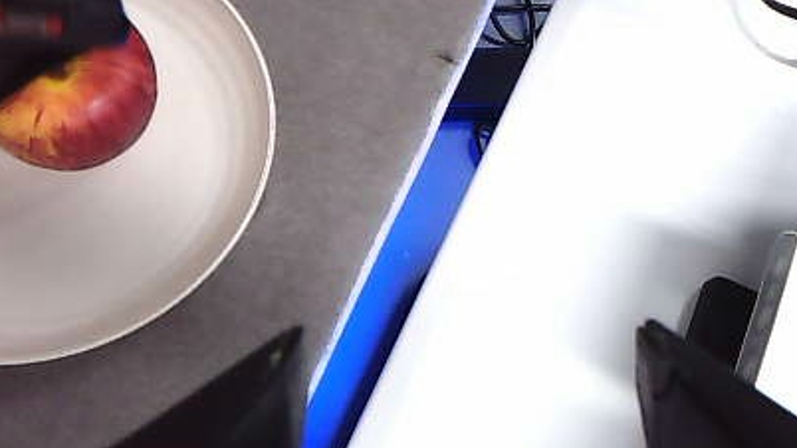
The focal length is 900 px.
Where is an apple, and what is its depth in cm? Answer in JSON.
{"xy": [82, 112], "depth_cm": 36.3}
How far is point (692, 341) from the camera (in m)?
0.418
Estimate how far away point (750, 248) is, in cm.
44.4
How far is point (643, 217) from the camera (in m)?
0.439
